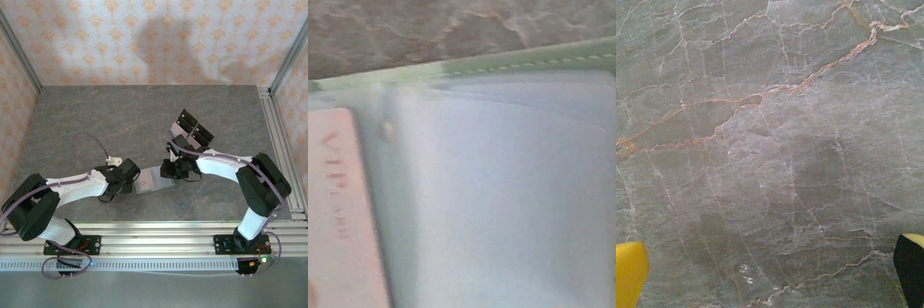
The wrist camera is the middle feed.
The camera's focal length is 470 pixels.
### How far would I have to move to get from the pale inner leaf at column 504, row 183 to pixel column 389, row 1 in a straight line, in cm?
Best guess: 5.7 centimetres.

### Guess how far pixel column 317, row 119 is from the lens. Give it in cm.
Its depth is about 12.9 centimetres.

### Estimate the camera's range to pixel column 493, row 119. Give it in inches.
The camera is 3.9 inches from pixel column 493, row 119.

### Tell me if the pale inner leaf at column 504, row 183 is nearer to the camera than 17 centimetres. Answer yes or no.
yes

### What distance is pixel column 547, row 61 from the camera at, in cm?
The depth is 10.1 centimetres.

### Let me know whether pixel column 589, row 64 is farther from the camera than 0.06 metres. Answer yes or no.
yes

